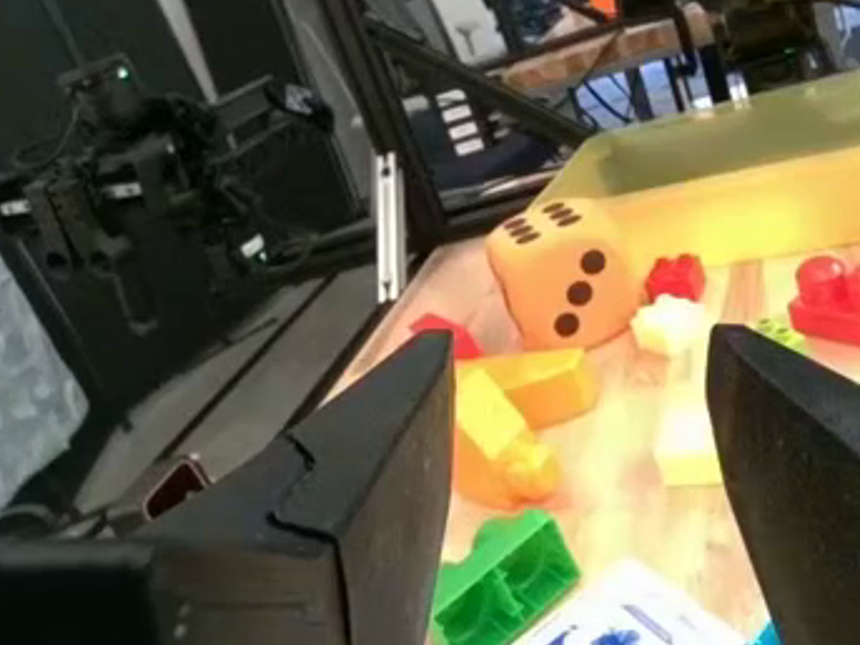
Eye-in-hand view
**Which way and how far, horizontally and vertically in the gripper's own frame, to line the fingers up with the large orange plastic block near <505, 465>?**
0.7 inches to the left / 7.3 inches down

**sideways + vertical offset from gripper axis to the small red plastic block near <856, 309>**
6.3 inches to the right / 5.1 inches down

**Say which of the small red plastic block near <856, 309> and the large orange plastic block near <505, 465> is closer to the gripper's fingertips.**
the large orange plastic block

